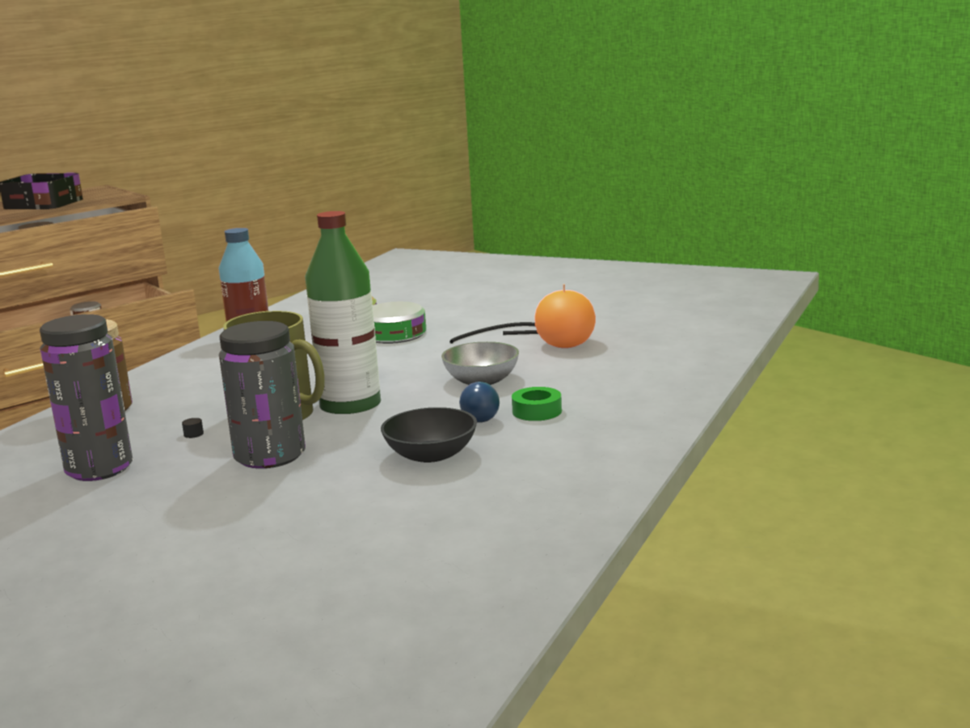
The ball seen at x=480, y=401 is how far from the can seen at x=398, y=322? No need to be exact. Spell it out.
One foot
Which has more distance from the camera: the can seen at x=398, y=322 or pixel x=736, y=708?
Pixel x=736, y=708
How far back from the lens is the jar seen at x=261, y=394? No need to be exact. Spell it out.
Four feet
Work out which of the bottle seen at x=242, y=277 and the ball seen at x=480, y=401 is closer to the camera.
The ball
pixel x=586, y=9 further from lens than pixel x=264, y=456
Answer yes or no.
Yes
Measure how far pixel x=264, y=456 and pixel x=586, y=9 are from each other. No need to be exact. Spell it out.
Thirteen feet
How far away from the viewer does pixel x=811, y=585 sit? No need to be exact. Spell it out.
Eight feet
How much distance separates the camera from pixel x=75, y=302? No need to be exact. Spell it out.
Eight feet
